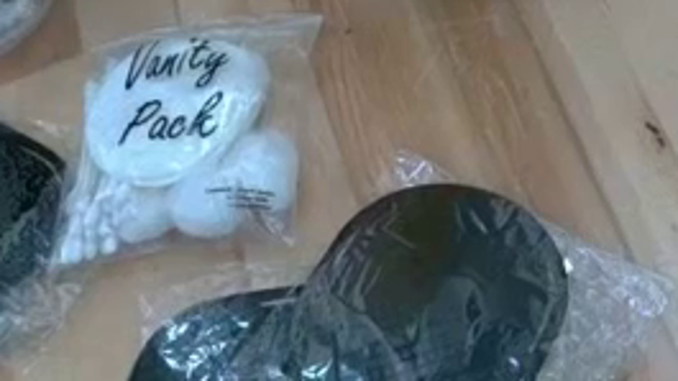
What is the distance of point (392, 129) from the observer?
305 mm

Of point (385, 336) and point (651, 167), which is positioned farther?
point (651, 167)

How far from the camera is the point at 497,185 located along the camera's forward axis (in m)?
0.289

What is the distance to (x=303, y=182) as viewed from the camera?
30.2 cm

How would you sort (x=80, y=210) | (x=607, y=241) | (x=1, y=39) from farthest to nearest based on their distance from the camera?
(x=1, y=39) → (x=80, y=210) → (x=607, y=241)

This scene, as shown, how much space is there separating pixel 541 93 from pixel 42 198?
186 millimetres

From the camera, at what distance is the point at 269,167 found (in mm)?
283

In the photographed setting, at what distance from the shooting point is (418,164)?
0.298 meters

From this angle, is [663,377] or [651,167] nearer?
[663,377]

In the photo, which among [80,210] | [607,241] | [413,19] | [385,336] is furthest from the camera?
[413,19]

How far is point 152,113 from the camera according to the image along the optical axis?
11.62 inches

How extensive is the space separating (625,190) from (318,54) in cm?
12.3

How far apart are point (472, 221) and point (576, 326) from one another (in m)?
0.046

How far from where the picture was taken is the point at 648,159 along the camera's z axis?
0.284m

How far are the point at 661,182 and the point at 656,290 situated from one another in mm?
37

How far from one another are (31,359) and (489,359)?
0.163 m

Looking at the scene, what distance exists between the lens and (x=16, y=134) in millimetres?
325

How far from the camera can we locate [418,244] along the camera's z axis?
26.6cm

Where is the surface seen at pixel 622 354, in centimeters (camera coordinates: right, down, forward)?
(8.7, 5.1, 25.7)

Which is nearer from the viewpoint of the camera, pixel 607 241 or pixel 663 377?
pixel 663 377

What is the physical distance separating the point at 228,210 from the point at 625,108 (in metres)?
0.140

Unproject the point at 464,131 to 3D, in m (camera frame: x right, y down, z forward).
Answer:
(0.044, -0.020, 0.300)

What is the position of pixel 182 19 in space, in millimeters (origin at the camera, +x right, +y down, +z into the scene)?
(-64, -69, 343)
